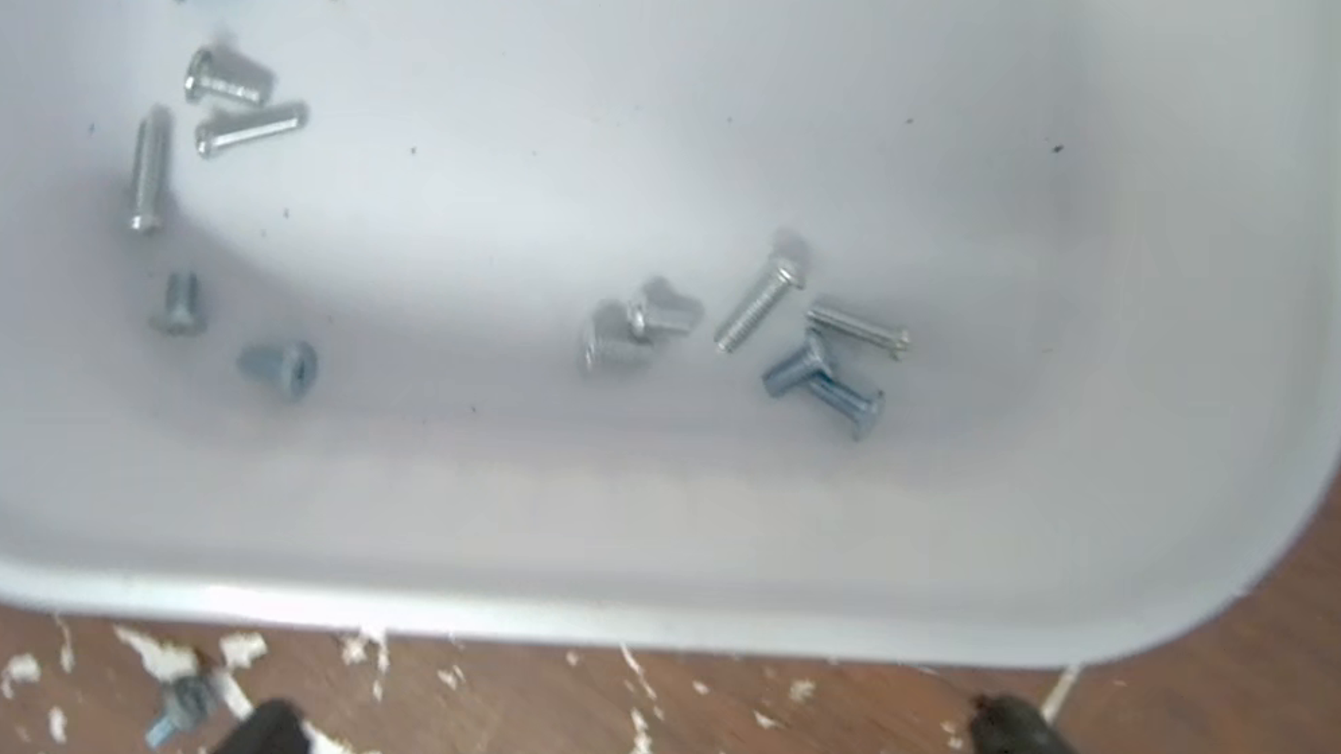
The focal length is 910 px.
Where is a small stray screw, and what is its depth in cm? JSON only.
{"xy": [856, 404], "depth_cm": 19.4}
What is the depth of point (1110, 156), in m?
0.190
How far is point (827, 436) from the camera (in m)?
0.197
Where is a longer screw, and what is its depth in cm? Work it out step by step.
Location: (784, 275)
Endpoints: (715, 341), (795, 261)
Size in pixels = sqrt((795 - 715)^2 + (341 - 261)^2) = 113 px
Physical size: about 2.4 cm
Depth = focal length * physical size / size in pixels = 910 * 2.4 / 113 = 19.3 cm
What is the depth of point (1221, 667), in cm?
19.7
